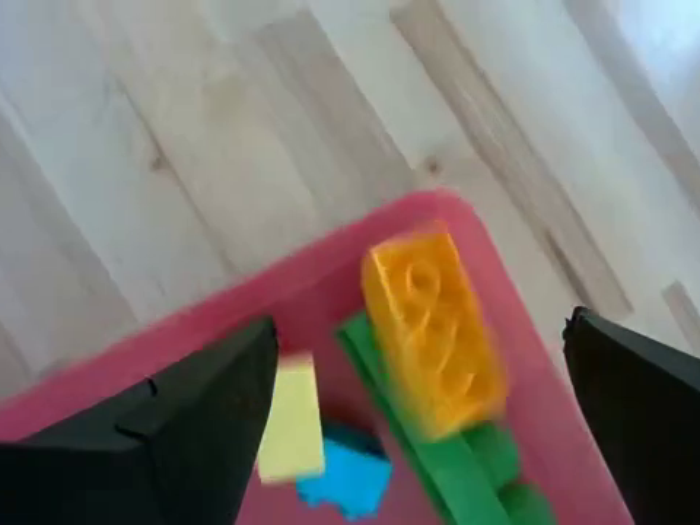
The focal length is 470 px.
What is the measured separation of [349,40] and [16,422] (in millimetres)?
219

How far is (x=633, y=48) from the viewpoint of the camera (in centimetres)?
23.4

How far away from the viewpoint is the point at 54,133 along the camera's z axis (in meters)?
0.212

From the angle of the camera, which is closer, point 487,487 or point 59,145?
point 487,487

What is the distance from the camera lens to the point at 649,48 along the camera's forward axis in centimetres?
23.4

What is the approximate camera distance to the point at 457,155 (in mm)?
225

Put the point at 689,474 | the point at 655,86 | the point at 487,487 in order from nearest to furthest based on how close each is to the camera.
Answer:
1. the point at 689,474
2. the point at 487,487
3. the point at 655,86

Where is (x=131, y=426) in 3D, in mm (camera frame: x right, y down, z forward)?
(-28, 21, 63)

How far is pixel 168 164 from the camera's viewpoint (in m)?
0.215

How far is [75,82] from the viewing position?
0.699 feet

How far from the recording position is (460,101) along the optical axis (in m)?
0.226

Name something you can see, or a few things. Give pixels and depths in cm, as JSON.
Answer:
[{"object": "orange brick", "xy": [433, 334], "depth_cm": 16.5}]

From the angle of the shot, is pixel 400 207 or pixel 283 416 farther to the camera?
pixel 400 207

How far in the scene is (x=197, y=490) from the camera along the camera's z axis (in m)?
0.073

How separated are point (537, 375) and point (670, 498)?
15.8cm

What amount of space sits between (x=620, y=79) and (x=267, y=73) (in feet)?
0.582

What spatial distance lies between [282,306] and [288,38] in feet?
0.405

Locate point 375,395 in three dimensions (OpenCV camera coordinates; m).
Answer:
(0.011, 0.053, 0.190)
